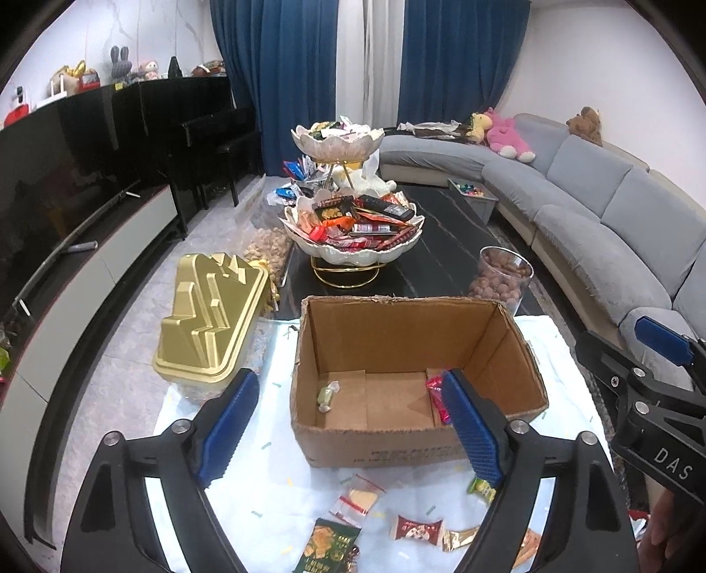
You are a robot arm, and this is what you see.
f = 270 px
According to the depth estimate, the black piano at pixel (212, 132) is 1.39 m from the camera.
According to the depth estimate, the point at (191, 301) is 0.27 m from the camera.
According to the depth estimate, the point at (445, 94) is 1.89 m from the camera.
